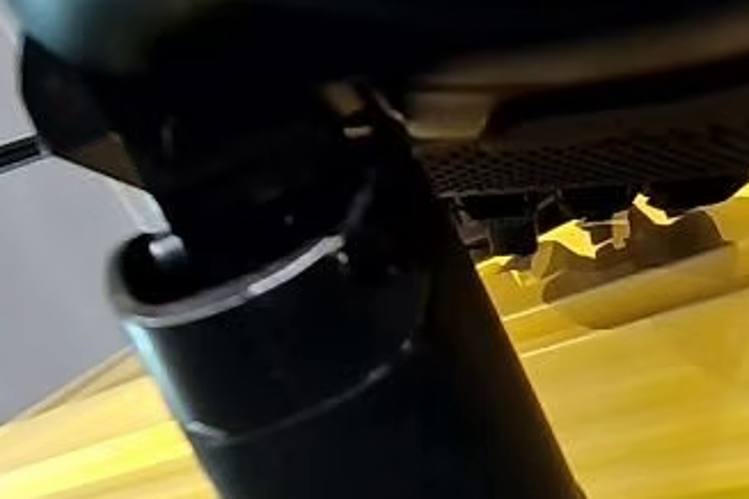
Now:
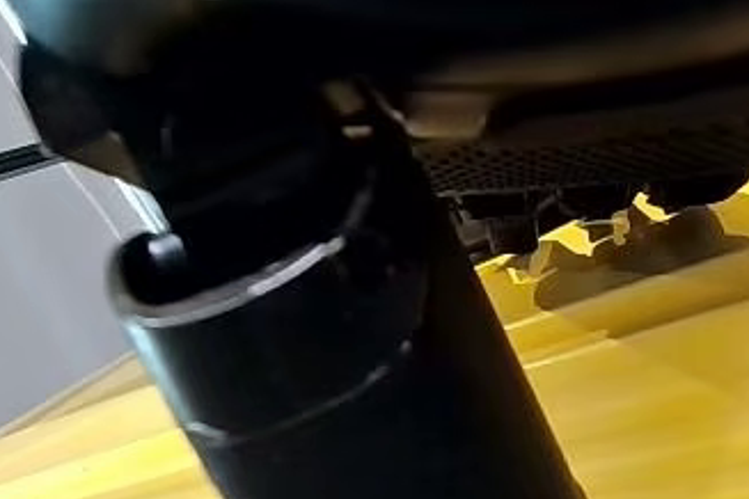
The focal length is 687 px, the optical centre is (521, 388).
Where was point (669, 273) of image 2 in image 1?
[661, 267]
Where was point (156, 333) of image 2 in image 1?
on the gripper
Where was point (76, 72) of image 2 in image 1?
on the gripper
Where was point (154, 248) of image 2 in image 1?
on the gripper
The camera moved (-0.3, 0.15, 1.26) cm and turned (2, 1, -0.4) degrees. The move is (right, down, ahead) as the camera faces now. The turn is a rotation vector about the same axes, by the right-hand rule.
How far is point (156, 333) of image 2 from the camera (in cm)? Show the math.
Match in image 1: it moves with the camera, so can't triangulate
Depth ~ 5.5 cm
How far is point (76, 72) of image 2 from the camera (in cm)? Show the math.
Match in image 1: it moves with the camera, so can't triangulate
Depth ~ 5.6 cm
